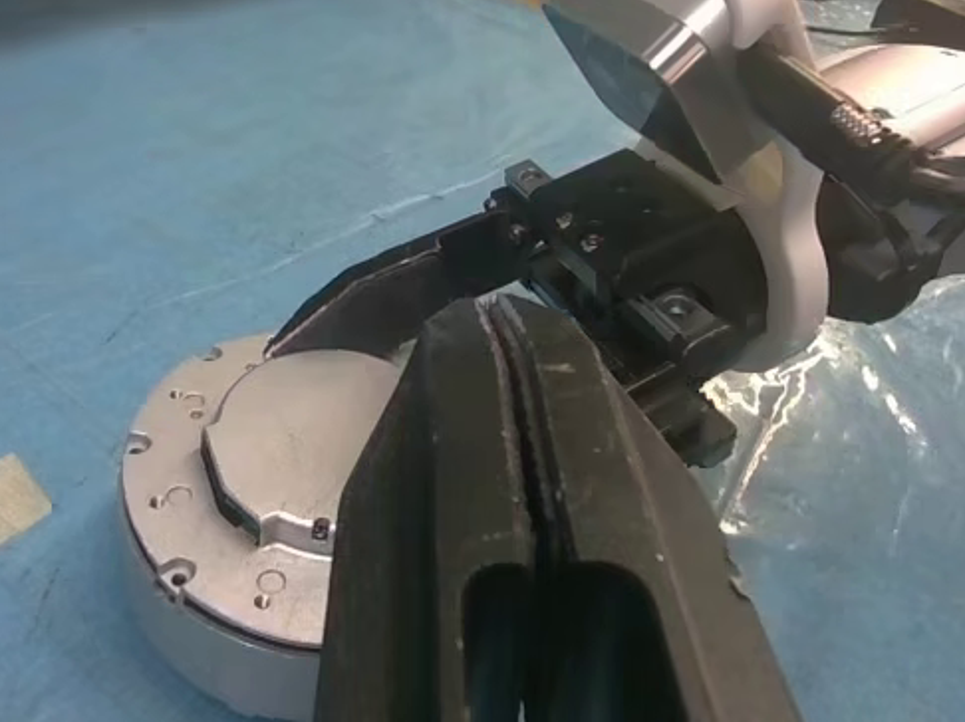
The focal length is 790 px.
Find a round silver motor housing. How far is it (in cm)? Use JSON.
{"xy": [245, 443], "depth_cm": 16.7}
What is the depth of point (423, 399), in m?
0.07
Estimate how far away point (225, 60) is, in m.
0.46
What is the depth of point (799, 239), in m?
0.17
